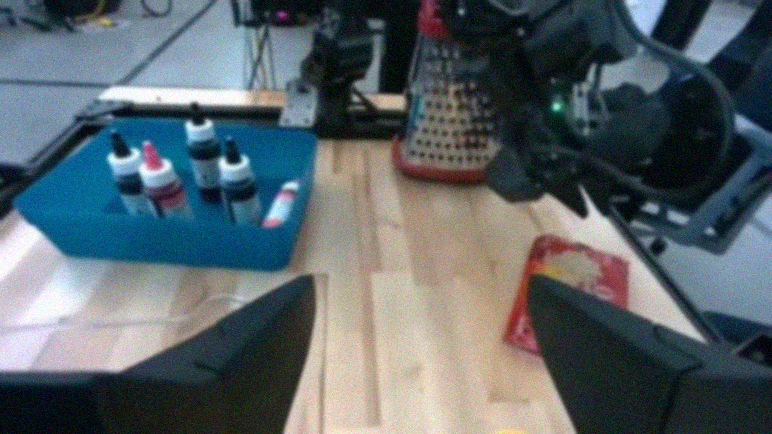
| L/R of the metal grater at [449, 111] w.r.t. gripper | right |
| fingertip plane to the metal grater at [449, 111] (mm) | 408 |
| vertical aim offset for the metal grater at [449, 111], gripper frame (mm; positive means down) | -17 |
